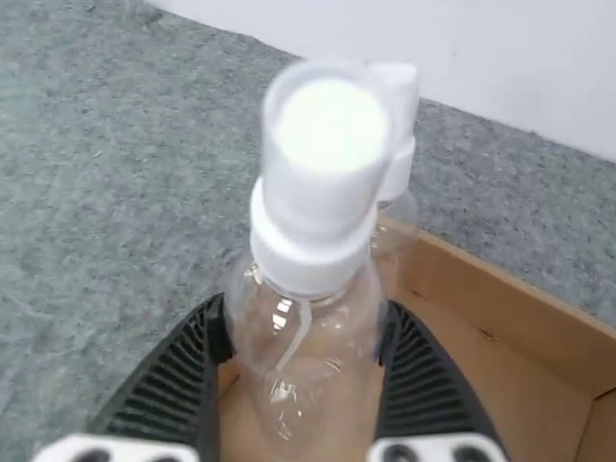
the open brown cardboard box at [503, 319] observed depth ... 213 mm
measured depth of the spot at pixel [218, 129] ... 326 mm
nearest pick (the spot at pixel [183, 121], the spot at pixel [87, 401]) ... the spot at pixel [87, 401]
the spot at pixel [474, 12] compared to the spot at pixel [476, 282], nearer ... the spot at pixel [476, 282]
spatial distance the open brown cardboard box at [503, 319] to the spot at pixel [474, 12] ... 195 mm
